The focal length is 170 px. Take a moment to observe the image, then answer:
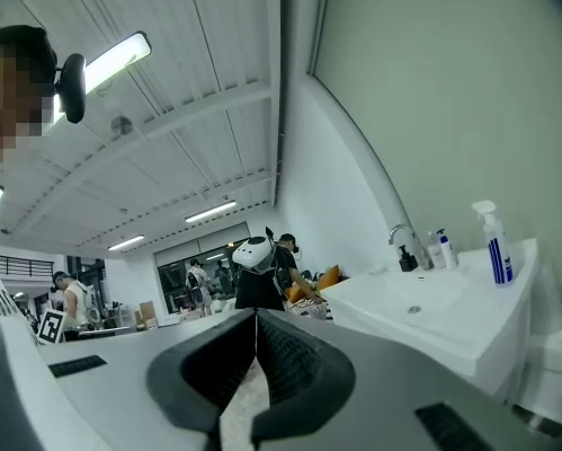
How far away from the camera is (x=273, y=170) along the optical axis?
3203mm

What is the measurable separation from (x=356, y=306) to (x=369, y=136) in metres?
1.117

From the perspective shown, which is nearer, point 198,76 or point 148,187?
point 198,76

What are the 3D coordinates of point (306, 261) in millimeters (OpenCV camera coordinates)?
(590, 797, 3788)

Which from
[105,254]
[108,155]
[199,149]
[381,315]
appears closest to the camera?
[381,315]

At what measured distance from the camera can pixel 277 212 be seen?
15.509 feet

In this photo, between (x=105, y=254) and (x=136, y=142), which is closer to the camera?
(x=136, y=142)

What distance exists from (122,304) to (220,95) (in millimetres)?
5849

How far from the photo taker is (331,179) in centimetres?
155.7

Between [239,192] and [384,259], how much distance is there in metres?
3.258

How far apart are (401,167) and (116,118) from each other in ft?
7.093

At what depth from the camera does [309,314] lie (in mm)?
1420

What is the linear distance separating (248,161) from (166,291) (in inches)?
164.25

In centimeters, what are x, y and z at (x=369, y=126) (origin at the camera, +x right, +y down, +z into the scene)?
(64.4, -68.8, 105.5)

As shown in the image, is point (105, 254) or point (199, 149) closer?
point (199, 149)

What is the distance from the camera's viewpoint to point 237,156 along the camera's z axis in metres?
2.635

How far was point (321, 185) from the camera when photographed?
1.811 metres

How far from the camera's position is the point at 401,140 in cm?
86.5

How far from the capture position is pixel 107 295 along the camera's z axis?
11.079 ft

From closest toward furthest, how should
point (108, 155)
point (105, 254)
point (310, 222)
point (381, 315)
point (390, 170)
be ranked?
point (381, 315)
point (390, 170)
point (108, 155)
point (310, 222)
point (105, 254)

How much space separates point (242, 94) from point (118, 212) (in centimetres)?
318.8

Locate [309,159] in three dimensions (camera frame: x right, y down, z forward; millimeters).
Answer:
(333, -753, 1880)

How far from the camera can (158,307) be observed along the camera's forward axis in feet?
12.126
